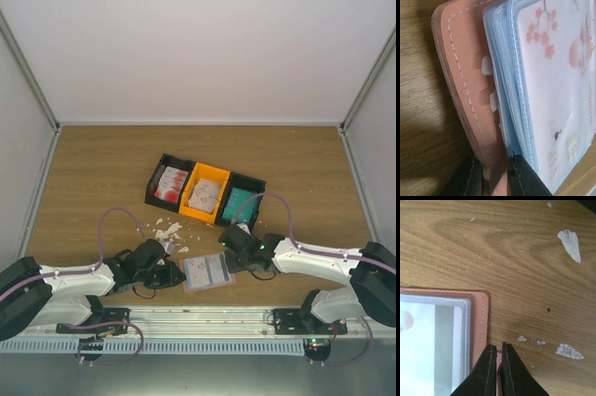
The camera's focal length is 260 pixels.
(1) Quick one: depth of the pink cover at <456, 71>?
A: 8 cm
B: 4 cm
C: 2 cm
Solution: A
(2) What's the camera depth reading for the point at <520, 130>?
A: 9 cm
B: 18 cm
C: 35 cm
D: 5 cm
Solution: A
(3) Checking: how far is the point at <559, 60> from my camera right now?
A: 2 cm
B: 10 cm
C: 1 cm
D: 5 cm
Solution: B
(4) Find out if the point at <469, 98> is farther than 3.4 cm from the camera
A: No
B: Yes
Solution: B
